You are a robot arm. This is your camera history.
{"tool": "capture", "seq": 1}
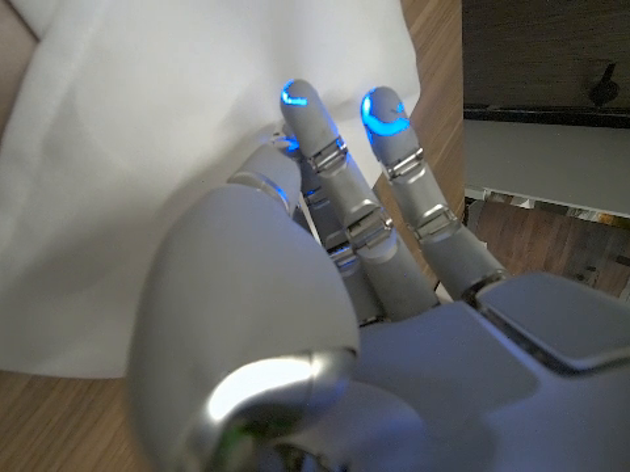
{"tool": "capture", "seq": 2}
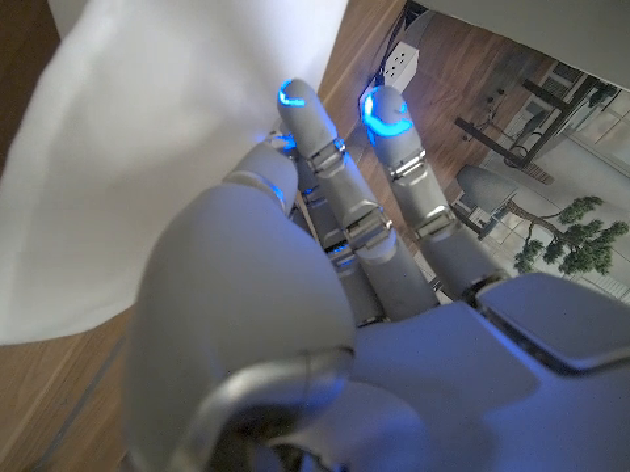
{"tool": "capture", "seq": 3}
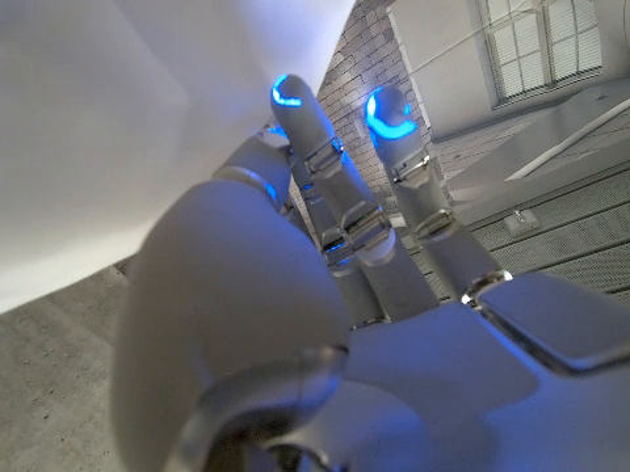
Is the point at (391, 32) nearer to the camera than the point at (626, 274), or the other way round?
the point at (391, 32)
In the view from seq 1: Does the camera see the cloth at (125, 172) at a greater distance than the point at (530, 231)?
no
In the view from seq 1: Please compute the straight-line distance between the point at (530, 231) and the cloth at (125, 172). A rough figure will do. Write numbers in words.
eighty-two centimetres
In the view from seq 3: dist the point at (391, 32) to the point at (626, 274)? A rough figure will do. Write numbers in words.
one hundred centimetres
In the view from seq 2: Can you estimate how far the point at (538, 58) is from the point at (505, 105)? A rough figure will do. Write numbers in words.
nine centimetres
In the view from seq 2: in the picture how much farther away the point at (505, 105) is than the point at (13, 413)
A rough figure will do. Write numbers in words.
thirty-five centimetres
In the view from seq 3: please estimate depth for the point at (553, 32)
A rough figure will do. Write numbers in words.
fifty-eight centimetres
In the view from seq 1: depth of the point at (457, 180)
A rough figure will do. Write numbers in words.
fifty-one centimetres
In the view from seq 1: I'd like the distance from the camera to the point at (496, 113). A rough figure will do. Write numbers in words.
one hundred seventy-three centimetres
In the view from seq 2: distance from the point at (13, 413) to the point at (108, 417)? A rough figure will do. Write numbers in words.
twenty-one centimetres
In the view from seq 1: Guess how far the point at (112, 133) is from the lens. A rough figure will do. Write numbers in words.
eleven centimetres
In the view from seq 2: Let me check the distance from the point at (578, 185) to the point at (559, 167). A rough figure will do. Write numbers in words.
five centimetres
